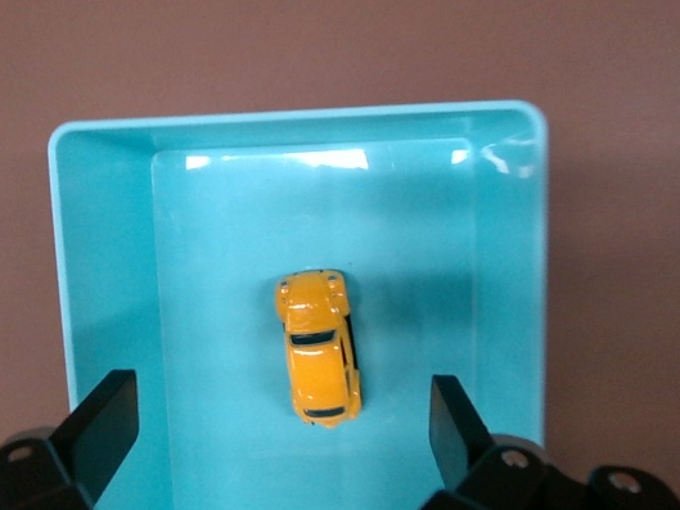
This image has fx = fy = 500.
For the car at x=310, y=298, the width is 4.2 cm.
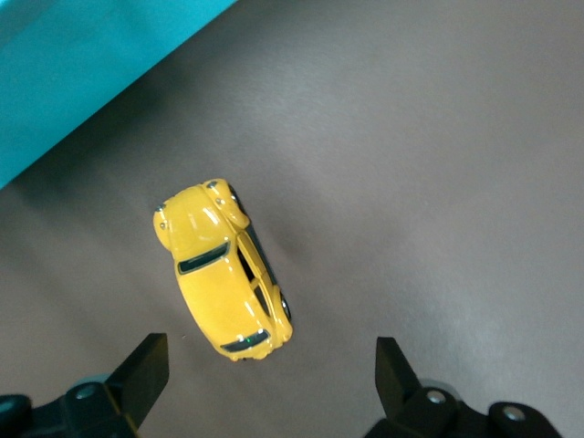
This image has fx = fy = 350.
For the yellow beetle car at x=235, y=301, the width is 5.1 cm.
